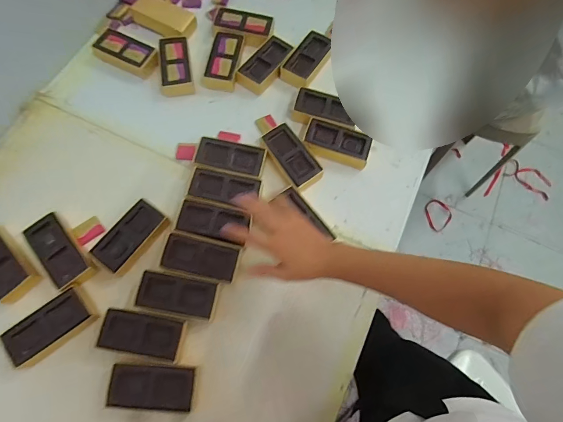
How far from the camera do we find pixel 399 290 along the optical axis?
38.8 centimetres

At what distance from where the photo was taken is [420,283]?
14.79 inches

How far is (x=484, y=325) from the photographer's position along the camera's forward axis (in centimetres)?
33.3

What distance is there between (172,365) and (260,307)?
0.141 meters

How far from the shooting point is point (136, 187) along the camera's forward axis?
1.926 feet

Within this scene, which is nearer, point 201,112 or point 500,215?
point 201,112

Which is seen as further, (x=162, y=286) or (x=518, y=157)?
(x=518, y=157)

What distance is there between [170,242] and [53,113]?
35.0cm

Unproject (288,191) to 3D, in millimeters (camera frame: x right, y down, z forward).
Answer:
(12, -31, 555)

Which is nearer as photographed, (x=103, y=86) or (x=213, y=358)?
(x=213, y=358)

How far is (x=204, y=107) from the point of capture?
2.108 feet

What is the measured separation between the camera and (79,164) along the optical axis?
60.9cm

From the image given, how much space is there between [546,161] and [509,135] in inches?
24.24

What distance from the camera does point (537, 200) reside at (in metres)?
1.367

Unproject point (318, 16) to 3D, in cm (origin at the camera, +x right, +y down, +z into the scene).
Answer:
(7.6, -39.9, 71.3)

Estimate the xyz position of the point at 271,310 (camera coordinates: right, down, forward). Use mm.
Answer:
(-14, 148, 519)

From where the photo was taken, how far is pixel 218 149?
579 millimetres

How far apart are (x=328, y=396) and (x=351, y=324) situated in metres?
0.104

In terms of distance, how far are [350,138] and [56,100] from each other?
0.536 metres

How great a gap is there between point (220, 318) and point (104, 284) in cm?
17.5

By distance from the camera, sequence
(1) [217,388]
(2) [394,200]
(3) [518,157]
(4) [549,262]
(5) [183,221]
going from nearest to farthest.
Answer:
(1) [217,388] → (5) [183,221] → (2) [394,200] → (4) [549,262] → (3) [518,157]

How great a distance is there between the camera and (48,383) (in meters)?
0.499

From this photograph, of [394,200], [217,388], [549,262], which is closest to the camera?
[217,388]
